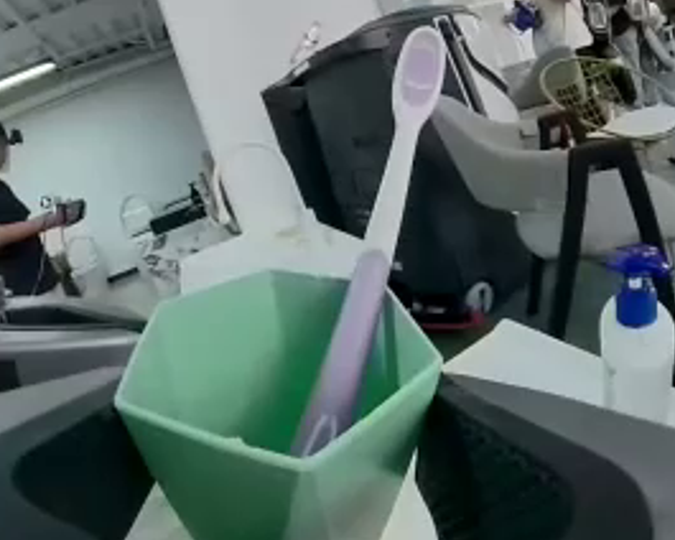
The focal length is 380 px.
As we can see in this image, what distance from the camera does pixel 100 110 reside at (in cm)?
350.7

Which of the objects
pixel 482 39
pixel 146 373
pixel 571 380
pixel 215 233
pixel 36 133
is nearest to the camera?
pixel 146 373

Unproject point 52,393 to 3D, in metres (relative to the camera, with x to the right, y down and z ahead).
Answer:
(-0.056, 0.027, 0.066)

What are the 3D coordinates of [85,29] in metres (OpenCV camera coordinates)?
(-2.308, -2.126, 2.606)

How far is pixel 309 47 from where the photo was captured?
4.052 feet

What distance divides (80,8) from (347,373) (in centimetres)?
389.7

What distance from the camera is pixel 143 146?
3.81 metres

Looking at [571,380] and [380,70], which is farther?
[380,70]

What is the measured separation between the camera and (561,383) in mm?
411

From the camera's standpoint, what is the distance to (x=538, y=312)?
4.116ft

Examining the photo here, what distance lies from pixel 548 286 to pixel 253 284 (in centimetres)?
146.4

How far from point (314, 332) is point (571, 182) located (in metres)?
0.69

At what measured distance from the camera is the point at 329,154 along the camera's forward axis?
1.44 meters

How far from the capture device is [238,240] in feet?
4.56

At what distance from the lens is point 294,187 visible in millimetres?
1465

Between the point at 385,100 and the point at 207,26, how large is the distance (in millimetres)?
771

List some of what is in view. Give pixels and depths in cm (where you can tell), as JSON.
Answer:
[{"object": "pale purple toothbrush", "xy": [360, 309], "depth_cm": 9.8}, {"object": "green cup", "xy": [271, 444]}]

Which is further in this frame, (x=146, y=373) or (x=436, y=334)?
(x=436, y=334)
